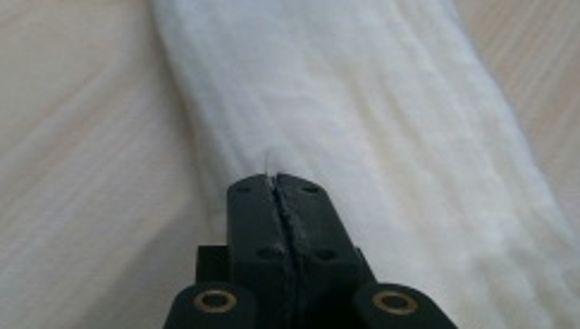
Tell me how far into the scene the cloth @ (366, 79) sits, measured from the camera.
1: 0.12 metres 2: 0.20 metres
1
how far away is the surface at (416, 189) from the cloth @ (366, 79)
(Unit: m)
0.03 metres
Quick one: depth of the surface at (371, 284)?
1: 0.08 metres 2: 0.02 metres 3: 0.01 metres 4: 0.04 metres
1
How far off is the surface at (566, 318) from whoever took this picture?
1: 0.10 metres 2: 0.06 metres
1
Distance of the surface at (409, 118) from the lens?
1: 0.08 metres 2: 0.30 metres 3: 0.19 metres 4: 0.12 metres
4
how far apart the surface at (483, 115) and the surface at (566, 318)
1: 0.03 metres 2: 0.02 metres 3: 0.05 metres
3
